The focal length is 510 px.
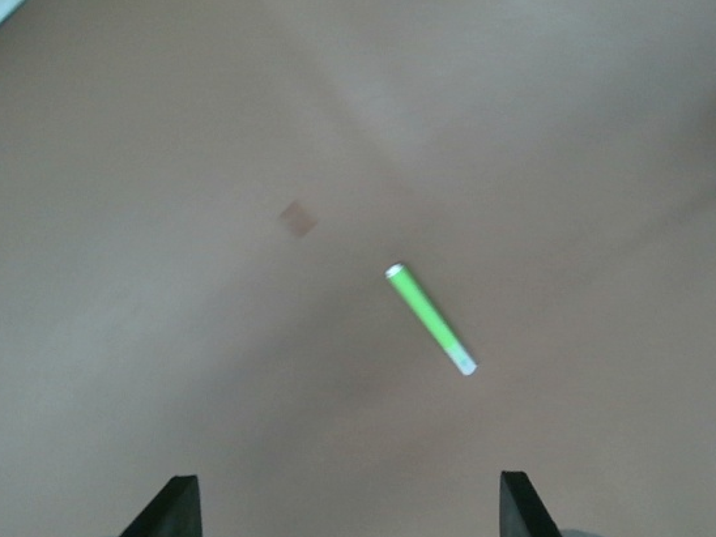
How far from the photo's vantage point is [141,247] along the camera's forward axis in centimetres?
49.8

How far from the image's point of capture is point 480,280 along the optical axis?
47.8cm

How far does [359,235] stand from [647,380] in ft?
1.06

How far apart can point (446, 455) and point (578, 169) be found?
31.6 centimetres

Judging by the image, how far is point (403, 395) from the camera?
513 millimetres

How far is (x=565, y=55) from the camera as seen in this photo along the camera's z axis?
0.43 m

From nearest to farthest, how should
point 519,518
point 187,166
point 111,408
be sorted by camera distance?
point 519,518
point 187,166
point 111,408

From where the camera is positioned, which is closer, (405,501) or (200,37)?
(200,37)

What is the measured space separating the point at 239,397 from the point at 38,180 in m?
0.28

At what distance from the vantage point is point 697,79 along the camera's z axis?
1.378 feet

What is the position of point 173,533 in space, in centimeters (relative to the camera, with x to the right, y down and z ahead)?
(-4.8, 6.9, 13.1)

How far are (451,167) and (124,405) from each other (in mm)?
416

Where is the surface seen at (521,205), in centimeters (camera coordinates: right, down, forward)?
(15.0, -5.7, 45.8)

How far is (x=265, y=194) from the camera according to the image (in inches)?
18.74

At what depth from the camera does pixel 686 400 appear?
0.49 meters

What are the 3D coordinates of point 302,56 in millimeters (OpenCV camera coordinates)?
(-47, -181, 445)

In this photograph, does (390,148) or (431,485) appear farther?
(431,485)

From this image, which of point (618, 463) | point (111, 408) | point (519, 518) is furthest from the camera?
point (111, 408)

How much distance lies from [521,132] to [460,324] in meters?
0.19

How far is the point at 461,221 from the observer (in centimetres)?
46.6

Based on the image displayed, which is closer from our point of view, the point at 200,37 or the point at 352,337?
the point at 200,37

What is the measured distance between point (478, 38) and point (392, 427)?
14.91 inches

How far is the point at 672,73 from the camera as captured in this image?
0.42 meters
